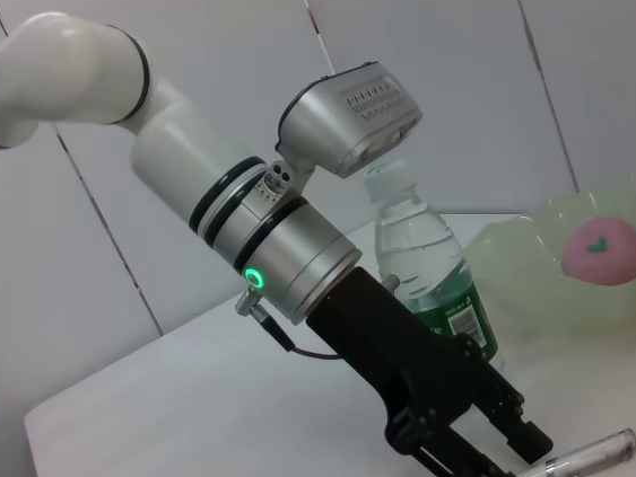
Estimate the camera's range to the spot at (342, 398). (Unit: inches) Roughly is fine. around 22 in
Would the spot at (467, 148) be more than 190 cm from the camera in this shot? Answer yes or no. no
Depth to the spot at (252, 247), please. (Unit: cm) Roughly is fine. around 37 cm
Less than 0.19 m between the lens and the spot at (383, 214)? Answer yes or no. no
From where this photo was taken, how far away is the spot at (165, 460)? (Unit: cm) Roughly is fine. around 59 cm
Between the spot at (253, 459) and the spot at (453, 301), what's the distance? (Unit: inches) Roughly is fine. around 8 in
